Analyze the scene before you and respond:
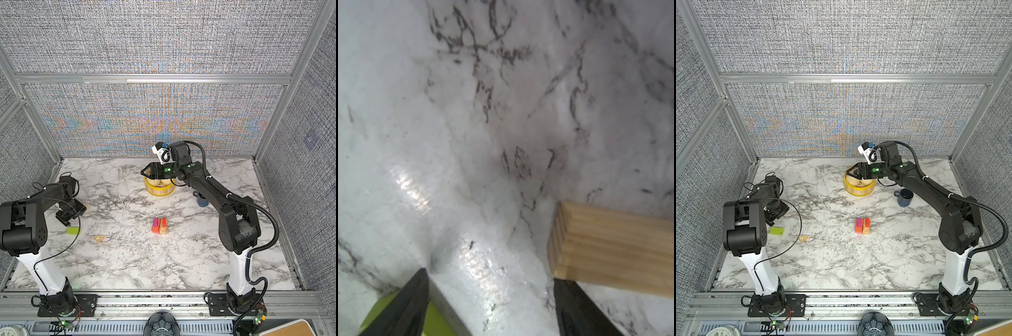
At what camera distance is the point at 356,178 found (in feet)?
0.269

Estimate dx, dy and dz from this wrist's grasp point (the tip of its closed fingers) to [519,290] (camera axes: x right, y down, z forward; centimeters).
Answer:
(1.6, 0.9, 0.9)

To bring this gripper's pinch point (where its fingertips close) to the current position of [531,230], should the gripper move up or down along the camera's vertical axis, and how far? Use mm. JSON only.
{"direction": "up", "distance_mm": 25}

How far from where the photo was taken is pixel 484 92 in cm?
7.5

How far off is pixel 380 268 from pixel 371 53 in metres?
0.097

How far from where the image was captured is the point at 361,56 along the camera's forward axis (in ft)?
0.228

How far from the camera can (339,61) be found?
70mm

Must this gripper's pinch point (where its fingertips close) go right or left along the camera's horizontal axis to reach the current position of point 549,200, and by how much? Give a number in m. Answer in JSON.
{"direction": "right", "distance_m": 0.029}

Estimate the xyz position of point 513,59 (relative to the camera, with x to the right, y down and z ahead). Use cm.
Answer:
(0.2, -3.8, 7.3)

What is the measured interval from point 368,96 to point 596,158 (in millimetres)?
99

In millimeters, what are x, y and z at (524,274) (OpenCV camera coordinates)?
(10, 53, 99)

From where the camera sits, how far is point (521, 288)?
0.332ft

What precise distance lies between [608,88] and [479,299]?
0.115m

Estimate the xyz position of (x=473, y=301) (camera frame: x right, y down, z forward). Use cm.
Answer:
(-1.9, 7.0, 10.3)

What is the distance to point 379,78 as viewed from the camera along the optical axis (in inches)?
2.83

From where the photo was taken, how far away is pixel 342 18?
2.61 inches

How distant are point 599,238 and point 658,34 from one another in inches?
2.90

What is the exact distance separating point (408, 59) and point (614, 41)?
77 millimetres

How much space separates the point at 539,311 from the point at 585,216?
65mm

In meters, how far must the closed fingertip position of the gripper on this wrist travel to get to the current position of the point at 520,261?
0.019

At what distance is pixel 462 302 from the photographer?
0.103 m

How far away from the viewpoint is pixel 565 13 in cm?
7.0
